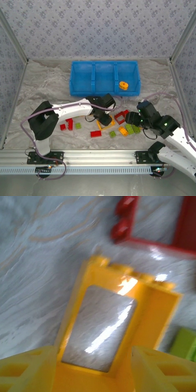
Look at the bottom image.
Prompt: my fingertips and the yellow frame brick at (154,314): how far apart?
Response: 5.5 cm.

